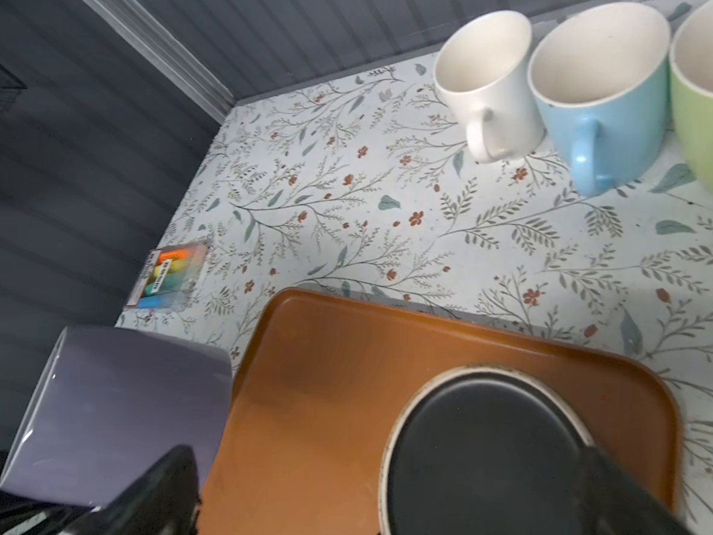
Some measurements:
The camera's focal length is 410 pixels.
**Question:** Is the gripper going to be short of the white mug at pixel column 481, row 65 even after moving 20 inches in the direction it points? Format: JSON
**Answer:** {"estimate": false}

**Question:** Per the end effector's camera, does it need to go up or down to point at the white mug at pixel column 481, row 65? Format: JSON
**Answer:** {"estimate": "up"}

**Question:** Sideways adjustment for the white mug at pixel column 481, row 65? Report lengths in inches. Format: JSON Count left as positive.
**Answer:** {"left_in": -3.5}

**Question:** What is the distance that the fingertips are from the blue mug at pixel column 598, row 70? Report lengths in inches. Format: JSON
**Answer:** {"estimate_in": 12.3}

